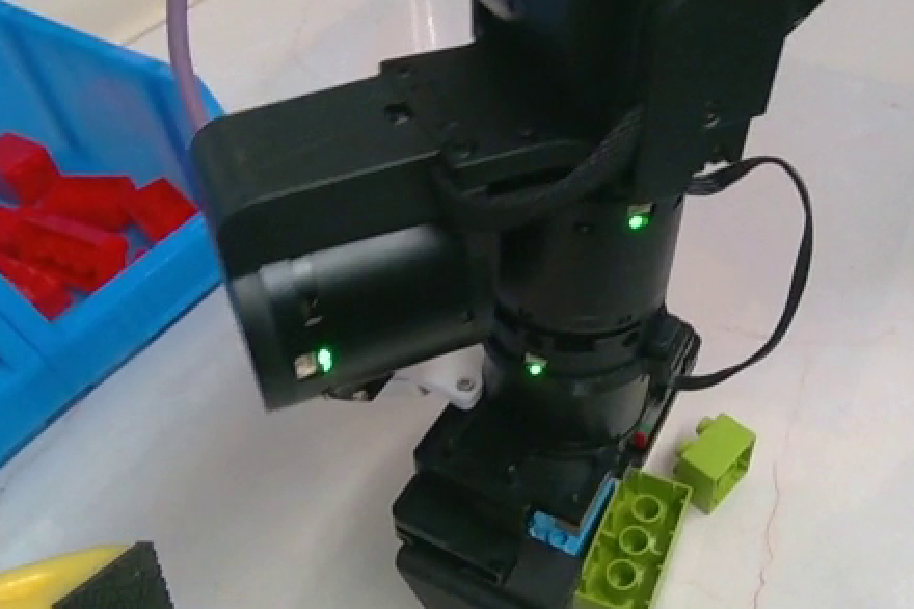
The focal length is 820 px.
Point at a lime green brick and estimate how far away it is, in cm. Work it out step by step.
Position in the image: (713, 460)
Edges: (692, 490), (740, 424)
Apparent size = sqrt((740 - 692)^2 + (490 - 424)^2) = 82 px
Physical size ≈ 3.6 cm
Distance = focal length * physical size / apparent size = 820 * 3.6 / 82 = 36.0 cm
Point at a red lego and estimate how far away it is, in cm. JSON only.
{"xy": [17, 167], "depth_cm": 52.3}
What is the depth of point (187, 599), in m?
0.353
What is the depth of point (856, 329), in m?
0.445
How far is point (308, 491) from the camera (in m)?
0.388
